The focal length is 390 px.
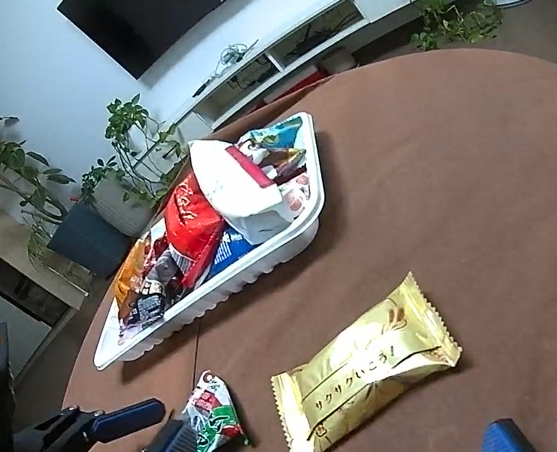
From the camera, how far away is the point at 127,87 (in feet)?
7.11

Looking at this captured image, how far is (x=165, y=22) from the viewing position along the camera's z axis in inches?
76.34

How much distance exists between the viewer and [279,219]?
25.4 cm

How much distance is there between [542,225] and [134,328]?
328 mm

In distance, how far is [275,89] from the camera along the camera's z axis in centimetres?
209.5

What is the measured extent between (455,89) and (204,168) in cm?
22.7

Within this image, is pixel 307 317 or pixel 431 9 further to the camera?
pixel 431 9

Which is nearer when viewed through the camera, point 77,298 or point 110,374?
point 110,374

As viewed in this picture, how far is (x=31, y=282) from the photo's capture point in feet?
9.22

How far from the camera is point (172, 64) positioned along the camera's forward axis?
83.56 inches

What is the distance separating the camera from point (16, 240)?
2655 mm

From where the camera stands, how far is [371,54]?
6.544ft

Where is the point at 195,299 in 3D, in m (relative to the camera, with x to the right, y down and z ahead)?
(-0.063, 0.053, 0.280)

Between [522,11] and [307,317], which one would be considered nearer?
[307,317]

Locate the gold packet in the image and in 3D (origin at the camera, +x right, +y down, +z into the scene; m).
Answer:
(369,365), at (0.037, 0.057, 0.148)

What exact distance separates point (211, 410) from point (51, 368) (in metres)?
3.25

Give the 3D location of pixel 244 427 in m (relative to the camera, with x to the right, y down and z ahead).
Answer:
(-0.023, 0.116, 0.201)

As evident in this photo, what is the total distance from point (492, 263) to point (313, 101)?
1.224ft
